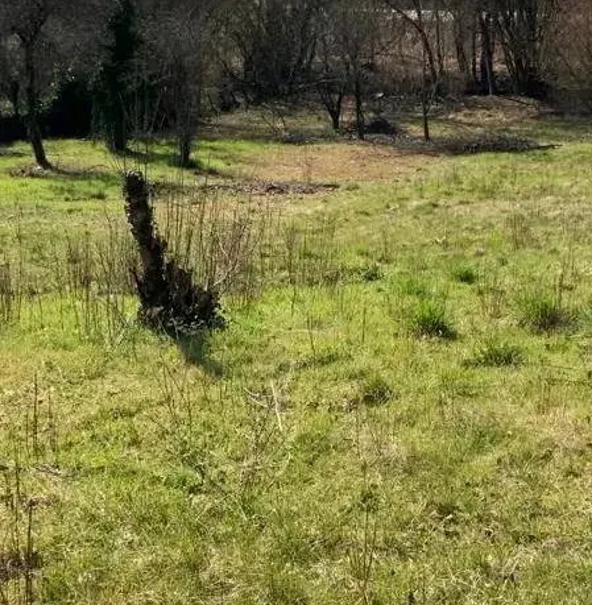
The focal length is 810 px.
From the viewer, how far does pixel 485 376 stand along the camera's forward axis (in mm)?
5586

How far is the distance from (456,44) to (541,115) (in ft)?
24.3

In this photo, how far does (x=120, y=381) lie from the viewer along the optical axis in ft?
18.5

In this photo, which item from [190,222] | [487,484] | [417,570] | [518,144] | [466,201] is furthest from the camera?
[518,144]

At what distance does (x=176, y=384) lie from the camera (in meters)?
5.54

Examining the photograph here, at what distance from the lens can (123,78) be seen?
21.8m

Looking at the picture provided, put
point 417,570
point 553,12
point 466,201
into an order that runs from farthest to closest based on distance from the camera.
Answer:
point 553,12 > point 466,201 > point 417,570

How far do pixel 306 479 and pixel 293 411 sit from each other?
2.91 feet

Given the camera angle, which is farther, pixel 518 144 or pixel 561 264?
pixel 518 144

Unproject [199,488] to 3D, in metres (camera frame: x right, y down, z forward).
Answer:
(-0.48, 0.93, 4.11)

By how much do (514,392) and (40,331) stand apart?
12.8 feet

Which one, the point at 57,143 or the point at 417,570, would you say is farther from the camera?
the point at 57,143

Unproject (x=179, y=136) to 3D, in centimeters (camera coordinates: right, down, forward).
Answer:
(-307, -440, 2119)

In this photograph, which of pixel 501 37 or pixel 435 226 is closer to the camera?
pixel 435 226

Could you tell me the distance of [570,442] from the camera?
4.51m

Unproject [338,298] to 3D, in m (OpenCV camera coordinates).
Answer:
(0.40, -0.04, 7.74)

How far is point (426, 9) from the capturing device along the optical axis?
3831 centimetres

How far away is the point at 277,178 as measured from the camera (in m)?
19.9

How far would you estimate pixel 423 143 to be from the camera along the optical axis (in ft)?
86.9

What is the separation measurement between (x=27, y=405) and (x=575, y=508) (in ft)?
10.9

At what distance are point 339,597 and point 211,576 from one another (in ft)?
1.74

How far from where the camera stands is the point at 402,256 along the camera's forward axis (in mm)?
10031

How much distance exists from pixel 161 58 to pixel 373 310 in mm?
16003
